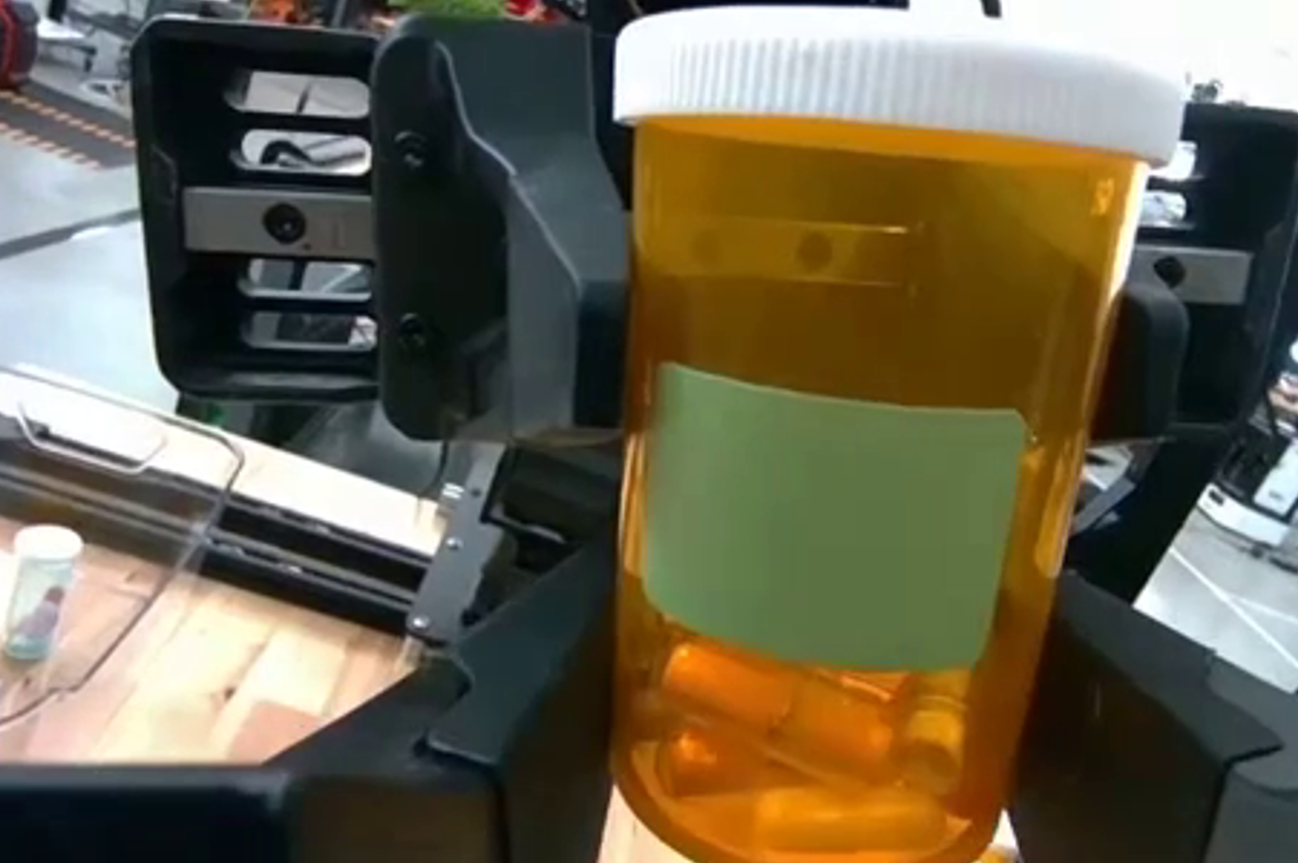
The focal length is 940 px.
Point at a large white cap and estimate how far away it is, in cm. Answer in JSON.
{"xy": [879, 67], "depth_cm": 6.4}
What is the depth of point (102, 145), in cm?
412.0
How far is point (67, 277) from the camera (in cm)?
285.7
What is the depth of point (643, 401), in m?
0.083
